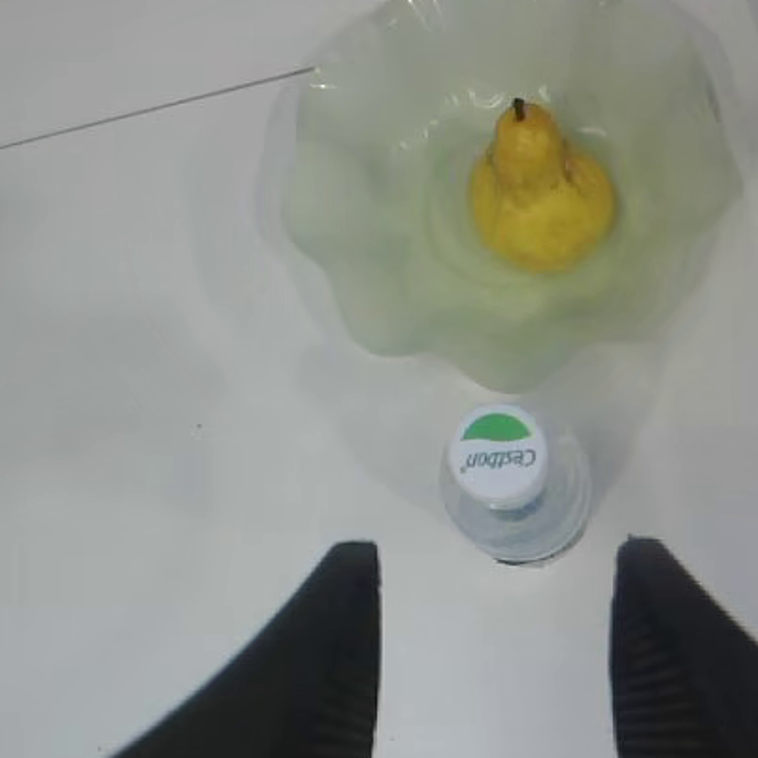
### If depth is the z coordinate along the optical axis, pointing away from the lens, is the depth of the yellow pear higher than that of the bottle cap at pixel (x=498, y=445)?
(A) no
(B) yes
(B)

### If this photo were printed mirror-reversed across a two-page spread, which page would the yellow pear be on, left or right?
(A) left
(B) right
(A)

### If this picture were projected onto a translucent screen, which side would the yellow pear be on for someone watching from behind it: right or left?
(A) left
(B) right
(A)

